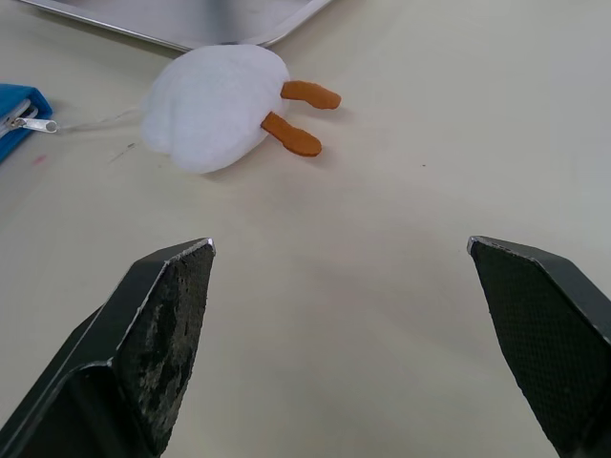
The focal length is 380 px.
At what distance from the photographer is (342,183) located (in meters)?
0.190

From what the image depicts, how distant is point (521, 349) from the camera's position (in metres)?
0.078

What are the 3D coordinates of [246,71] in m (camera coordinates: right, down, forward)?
(-0.032, -0.083, 0.201)

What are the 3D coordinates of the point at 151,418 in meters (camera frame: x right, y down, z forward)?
(-0.026, 0.033, 0.063)

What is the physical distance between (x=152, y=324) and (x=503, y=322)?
0.075 metres

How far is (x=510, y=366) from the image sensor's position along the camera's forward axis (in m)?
0.083

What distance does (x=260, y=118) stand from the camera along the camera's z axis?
198mm

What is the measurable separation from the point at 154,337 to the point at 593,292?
0.078m

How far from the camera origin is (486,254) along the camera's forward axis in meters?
0.094

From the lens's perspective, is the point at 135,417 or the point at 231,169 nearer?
the point at 135,417

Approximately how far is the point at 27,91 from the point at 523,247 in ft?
0.933

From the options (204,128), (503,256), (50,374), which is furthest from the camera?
(204,128)

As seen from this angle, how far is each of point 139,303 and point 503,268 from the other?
0.252 feet

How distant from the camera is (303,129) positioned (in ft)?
0.721

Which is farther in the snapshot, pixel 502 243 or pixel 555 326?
pixel 502 243

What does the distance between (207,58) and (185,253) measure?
6.26 inches

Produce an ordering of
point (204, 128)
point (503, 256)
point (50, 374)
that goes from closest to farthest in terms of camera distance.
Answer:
point (50, 374), point (503, 256), point (204, 128)

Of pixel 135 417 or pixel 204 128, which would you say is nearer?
pixel 135 417

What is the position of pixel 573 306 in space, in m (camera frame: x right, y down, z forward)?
(0.045, 0.014, 0.063)

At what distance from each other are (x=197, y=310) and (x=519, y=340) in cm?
7.2

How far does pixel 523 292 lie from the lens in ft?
0.255

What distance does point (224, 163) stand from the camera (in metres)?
0.193

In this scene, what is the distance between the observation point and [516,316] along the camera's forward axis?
0.080 m
